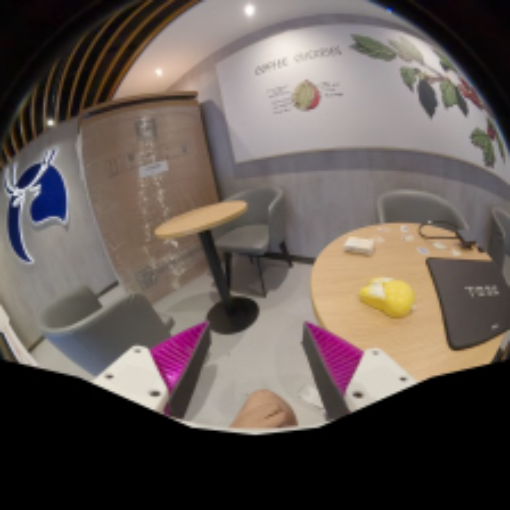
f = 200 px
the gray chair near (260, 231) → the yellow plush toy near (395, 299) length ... 60 in
